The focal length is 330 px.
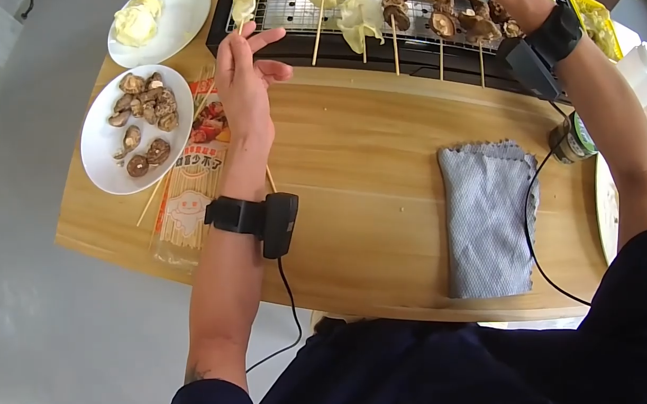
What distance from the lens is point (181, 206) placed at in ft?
1.282

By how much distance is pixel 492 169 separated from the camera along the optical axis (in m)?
0.391

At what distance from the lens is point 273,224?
0.342 metres

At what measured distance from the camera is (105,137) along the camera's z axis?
1.352ft

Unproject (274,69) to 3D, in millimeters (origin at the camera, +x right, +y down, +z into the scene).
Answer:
(-55, -157, 360)

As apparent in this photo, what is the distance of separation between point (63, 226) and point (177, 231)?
0.236 m

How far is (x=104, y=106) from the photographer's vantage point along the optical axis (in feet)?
1.334

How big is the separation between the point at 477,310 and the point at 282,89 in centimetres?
38.2

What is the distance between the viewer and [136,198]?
0.406 meters

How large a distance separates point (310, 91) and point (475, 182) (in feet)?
0.823

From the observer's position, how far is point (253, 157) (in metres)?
0.335

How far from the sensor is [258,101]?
0.324m

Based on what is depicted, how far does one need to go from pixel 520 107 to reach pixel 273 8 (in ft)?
1.438

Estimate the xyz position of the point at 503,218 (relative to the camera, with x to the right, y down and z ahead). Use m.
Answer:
(0.238, 0.026, 0.381)

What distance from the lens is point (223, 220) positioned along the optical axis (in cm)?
33.0

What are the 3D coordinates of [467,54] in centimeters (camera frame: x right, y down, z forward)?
(20.1, -18.8, 37.3)

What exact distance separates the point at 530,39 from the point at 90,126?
1.914 ft

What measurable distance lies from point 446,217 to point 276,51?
0.353m
